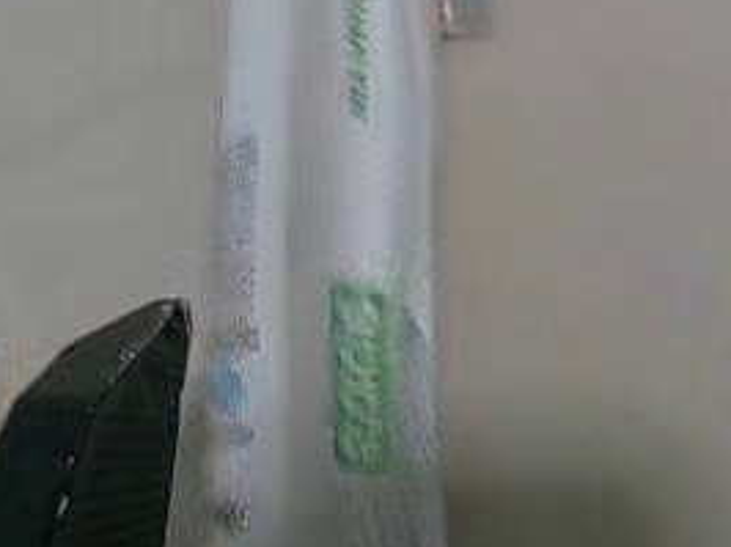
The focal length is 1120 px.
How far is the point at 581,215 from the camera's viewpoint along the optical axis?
0.454ft

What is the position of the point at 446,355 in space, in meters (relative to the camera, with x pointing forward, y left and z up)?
(0.132, -0.010, -0.010)

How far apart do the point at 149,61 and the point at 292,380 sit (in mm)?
60

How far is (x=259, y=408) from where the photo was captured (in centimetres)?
12.3

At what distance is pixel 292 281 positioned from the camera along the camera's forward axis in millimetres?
129

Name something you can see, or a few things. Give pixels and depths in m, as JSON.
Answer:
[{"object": "packet", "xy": [333, 427], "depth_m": 0.122}]

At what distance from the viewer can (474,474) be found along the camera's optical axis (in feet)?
0.414

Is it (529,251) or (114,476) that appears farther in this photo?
(529,251)

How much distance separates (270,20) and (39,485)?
0.277 ft

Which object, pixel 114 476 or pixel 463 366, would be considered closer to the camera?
pixel 114 476

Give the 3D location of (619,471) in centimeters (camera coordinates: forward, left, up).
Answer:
(12.5, -2.9, -2.2)

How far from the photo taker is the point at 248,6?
149mm

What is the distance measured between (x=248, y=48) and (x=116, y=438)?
0.237 feet

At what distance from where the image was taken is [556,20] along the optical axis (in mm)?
151

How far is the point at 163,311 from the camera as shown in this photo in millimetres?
104

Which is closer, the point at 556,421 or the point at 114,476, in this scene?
the point at 114,476

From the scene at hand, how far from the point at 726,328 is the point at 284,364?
5.2 centimetres

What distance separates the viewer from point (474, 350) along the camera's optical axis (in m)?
0.133
